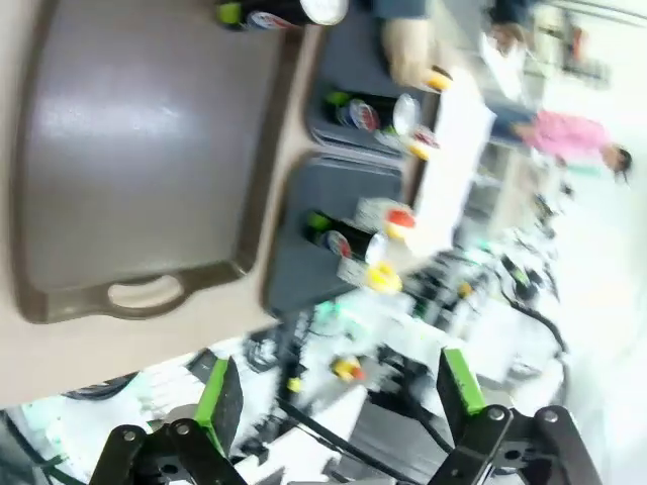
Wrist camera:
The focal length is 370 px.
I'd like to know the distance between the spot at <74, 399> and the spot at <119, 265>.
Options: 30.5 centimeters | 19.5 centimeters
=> 30.5 centimeters
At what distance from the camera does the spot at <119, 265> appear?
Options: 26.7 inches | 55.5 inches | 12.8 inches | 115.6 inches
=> 12.8 inches
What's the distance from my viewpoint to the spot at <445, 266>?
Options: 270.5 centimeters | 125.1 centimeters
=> 270.5 centimeters
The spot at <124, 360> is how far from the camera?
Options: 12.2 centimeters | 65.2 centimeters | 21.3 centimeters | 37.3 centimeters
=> 37.3 centimeters
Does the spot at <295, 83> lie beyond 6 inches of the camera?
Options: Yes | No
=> Yes
